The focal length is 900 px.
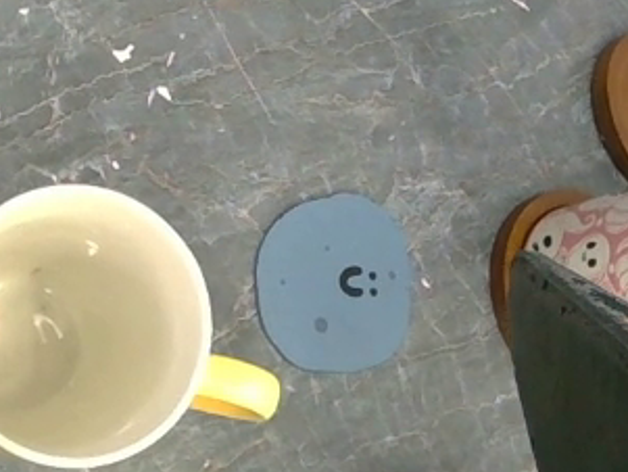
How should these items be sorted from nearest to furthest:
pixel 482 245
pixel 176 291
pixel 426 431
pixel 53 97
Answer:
pixel 176 291 < pixel 53 97 < pixel 426 431 < pixel 482 245

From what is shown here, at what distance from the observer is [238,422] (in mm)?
390

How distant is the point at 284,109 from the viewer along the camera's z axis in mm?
431

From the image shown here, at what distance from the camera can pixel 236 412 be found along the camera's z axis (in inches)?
11.93

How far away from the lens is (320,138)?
438 mm

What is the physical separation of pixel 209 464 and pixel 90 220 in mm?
144

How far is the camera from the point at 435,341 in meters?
0.449

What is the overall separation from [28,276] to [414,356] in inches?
7.52

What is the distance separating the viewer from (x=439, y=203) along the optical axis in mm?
466

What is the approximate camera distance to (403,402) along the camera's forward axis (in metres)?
0.434

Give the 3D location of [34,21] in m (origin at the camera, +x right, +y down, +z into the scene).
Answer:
(-0.121, -0.092, 0.375)

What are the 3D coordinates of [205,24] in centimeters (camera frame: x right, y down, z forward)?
(-5.2, -10.0, 41.7)

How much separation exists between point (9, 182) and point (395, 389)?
0.657 ft

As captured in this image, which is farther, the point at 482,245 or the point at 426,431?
the point at 482,245

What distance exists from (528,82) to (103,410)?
32.2 cm

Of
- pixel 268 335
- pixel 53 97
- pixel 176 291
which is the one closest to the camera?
pixel 176 291

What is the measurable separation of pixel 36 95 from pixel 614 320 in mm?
307

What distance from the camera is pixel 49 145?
0.369 m

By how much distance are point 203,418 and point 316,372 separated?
58mm

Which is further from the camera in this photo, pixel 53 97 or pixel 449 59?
pixel 449 59

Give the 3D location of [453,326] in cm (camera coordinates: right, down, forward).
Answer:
(6.8, 4.4, 45.7)

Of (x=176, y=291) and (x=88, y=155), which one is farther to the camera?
(x=88, y=155)

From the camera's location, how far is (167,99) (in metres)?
0.400
